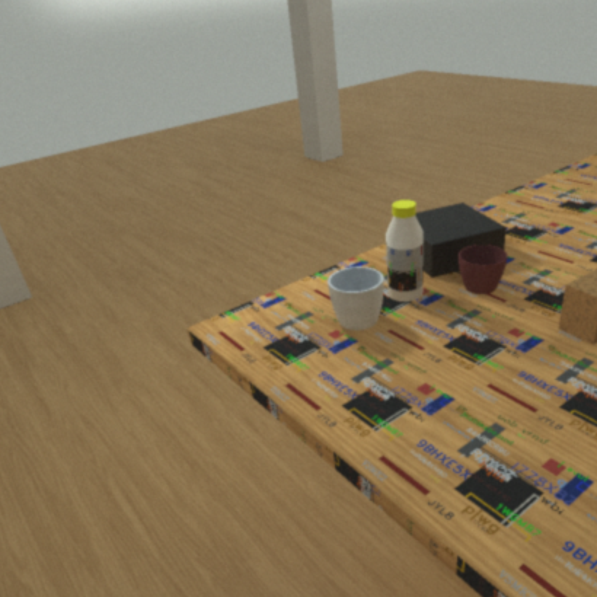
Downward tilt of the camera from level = 28 degrees
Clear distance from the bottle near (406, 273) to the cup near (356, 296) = 3.5 centimetres
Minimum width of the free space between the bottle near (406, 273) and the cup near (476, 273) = 5.0 centimetres
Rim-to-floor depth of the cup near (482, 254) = 4.1 centimetres
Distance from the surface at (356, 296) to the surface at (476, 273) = 17.9 centimetres
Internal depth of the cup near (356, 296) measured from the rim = 5.8 centimetres
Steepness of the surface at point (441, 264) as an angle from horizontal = 90 degrees
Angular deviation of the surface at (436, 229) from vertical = 90 degrees
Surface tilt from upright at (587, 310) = 0 degrees
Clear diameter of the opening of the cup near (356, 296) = 6.5 centimetres
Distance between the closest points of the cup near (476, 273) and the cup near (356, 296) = 12.0 centimetres
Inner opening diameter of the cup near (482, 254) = 6.2 centimetres
